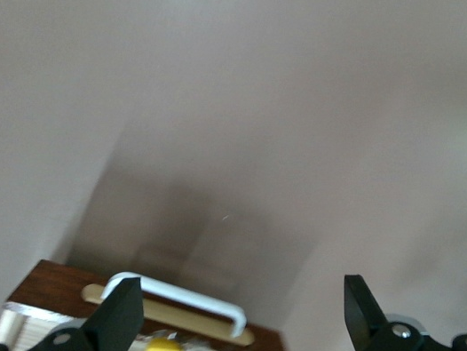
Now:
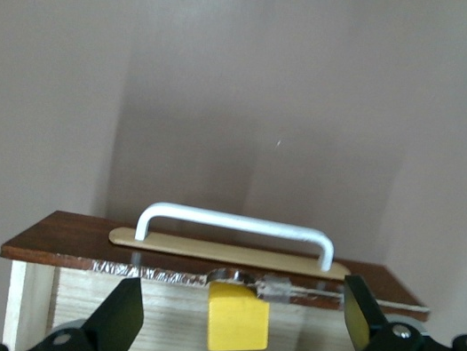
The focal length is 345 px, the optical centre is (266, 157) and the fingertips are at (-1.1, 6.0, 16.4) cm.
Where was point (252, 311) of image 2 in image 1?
out of view
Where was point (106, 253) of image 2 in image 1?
[81, 311]
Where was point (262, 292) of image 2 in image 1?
out of view
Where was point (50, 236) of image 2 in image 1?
[39, 290]
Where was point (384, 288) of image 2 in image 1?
out of view
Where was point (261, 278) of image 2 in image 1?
[188, 341]
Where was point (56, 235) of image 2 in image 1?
[43, 288]
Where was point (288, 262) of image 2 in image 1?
[210, 326]
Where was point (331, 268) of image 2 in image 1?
[239, 335]
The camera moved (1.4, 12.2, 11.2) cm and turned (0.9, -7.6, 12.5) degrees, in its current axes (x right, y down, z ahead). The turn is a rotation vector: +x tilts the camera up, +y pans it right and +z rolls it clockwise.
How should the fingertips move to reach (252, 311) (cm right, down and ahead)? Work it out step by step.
In image 1: out of view, so can't triangulate
Depth by eye ≈ 27.1 cm
Right of the camera = (x - centre x) × depth / focal length = (252 - 266) × 27.1 / 345 = -1.1 cm
Down from the camera = (y - centre y) × depth / focal length = (311 - 157) × 27.1 / 345 = 12.1 cm
From the fingertips = (right, down, depth) - fingertips = (-1.1, 12.1, 27.1) - (-1.1, 6.0, 16.4) = (0.0, 6.1, 10.7) cm
Between the fingers? no
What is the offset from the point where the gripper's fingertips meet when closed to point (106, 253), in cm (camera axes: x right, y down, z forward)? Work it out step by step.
In image 1: (81, 311)
Lens distortion: small
With the camera's turn undone = (81, 311) rotated by (-0.9, 7.6, -12.5) degrees = (170, 339)
Disparity in y = 339 - 253 = 86 px
Pixels from centre = 339 - 157 = 182 px
Depth = (focal length × move down - pixels from centre × move ahead) / disparity = (345 × 12.2 - 182 × 11.2) / 86 = (4209 - 2038.4) / 86 = 2170.6 / 86 = 25.2 cm
Right of the camera = (x - centre x) × depth / focal length = (106 - 266) × 25.2 / 345 = -11.7 cm
Down from the camera = (y - centre y) × depth / focal length = (253 - 157) × 25.2 / 345 = 7.0 cm
From the fingertips = (right, down, depth) - fingertips = (-11.7, 7.0, 25.2) - (-1.1, 6.0, 16.4) = (-10.6, 1.0, 8.8) cm
Between the fingers? no
